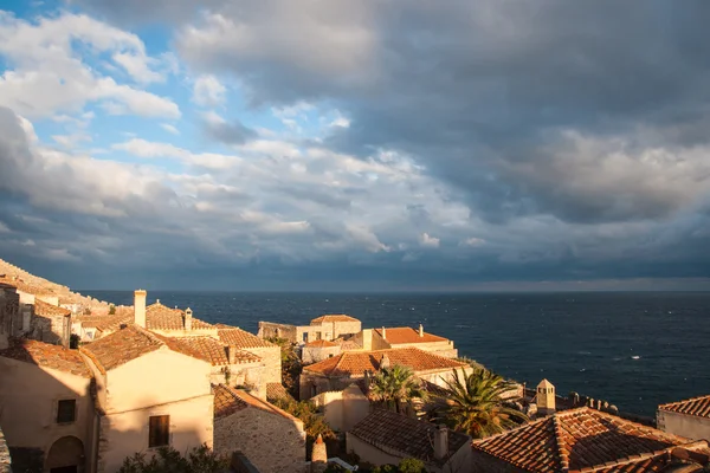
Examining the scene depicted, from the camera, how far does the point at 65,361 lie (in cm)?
1714

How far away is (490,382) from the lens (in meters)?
25.8

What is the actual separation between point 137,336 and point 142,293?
10.2m

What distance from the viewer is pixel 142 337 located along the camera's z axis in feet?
59.5

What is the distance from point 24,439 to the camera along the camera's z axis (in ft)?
51.2

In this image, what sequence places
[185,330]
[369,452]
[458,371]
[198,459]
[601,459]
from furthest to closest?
[458,371] > [185,330] > [369,452] > [601,459] > [198,459]

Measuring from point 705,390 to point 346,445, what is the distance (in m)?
68.9

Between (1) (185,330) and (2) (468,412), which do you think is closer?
(2) (468,412)

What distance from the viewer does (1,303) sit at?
17266 mm

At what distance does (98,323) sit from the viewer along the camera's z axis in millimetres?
37656

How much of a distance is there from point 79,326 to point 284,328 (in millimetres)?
35608

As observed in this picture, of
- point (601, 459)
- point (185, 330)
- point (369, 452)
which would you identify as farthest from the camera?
point (185, 330)

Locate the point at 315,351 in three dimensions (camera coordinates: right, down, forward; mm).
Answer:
(-3591, 10453, 47250)

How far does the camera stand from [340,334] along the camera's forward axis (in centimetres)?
7206

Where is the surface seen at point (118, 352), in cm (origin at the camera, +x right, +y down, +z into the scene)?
(-768, 379, 1697)

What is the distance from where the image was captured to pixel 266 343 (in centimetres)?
3850

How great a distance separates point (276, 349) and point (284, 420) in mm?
17377

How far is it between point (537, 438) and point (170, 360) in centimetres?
1375

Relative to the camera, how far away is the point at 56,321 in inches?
1033

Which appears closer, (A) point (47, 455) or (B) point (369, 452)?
(A) point (47, 455)

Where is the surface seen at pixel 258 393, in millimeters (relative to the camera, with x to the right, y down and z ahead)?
(-5524, 8981, 29875)

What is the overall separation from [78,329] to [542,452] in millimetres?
29788

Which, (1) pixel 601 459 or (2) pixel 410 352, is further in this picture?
(2) pixel 410 352
